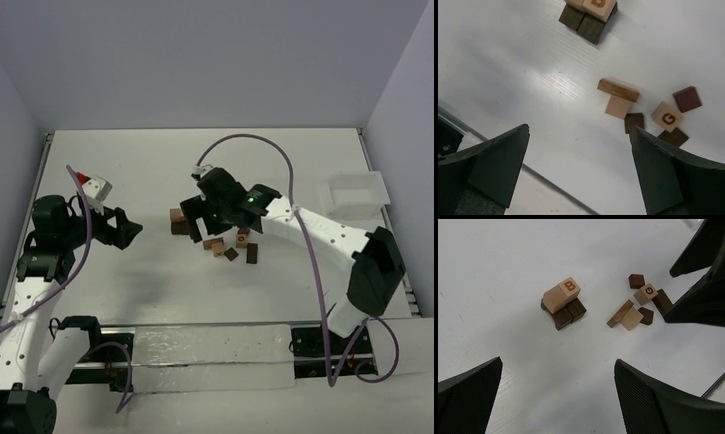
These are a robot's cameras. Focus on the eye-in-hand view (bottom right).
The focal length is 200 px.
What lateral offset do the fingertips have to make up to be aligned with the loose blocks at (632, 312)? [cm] right by 13.6 cm
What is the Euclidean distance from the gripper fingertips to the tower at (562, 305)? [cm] roughly 20.8 cm
